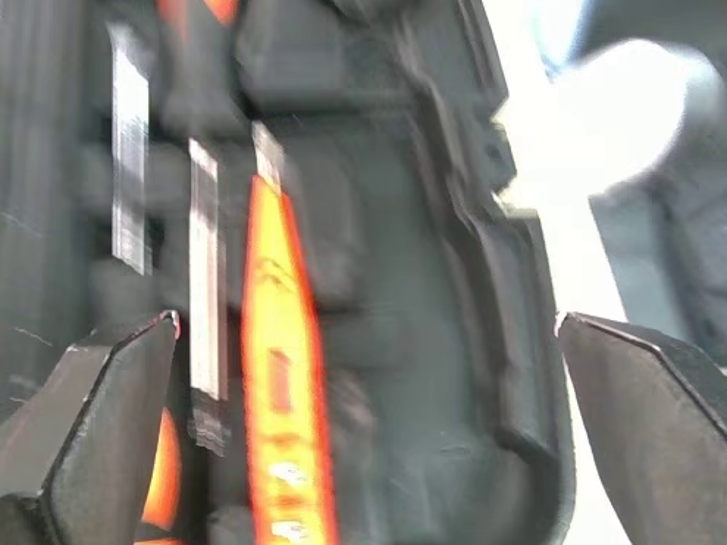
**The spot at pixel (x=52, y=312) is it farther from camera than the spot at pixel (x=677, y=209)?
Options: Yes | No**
No

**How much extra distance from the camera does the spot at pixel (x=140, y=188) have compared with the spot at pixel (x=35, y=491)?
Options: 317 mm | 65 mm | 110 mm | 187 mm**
110 mm

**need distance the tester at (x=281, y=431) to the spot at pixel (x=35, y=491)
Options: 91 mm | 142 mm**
91 mm

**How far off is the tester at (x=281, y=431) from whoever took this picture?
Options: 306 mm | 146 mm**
146 mm

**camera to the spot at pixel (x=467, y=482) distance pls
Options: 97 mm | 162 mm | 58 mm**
162 mm

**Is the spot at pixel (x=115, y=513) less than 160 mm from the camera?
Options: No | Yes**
Yes

